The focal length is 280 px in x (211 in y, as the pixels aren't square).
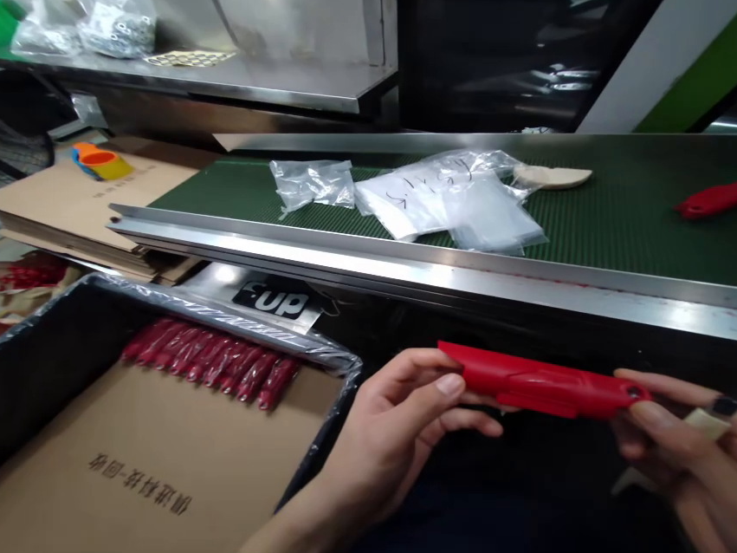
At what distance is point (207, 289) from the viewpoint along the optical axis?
2.265 feet

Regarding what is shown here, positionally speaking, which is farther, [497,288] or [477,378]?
[497,288]

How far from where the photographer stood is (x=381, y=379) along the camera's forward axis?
18.7cm

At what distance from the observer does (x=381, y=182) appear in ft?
1.395

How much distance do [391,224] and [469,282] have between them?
15.0cm

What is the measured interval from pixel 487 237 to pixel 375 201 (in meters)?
0.176

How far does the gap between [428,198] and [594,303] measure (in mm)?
259

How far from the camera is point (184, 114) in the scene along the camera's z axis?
0.765 m

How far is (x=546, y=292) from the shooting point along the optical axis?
26.0 cm

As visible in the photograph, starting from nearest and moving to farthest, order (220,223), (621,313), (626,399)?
(626,399)
(621,313)
(220,223)

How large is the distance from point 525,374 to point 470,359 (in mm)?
34

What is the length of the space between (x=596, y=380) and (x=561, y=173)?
34.5cm

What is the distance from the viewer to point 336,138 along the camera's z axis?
23.06 inches

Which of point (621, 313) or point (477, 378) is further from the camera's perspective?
point (621, 313)

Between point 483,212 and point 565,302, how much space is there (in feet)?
0.580

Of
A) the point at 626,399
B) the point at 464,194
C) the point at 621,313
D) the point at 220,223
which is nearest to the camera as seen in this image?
the point at 626,399

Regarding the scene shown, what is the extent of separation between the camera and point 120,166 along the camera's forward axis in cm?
79.3

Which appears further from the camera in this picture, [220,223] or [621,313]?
[220,223]

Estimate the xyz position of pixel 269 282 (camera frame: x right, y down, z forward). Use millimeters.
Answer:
(-221, 17, 654)

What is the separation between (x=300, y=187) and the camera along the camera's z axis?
1.234 ft

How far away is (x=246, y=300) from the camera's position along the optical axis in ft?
2.081

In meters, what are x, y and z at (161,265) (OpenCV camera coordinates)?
(-0.479, -0.037, 0.695)

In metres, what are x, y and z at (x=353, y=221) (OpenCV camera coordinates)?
(-0.021, -0.107, 0.400)
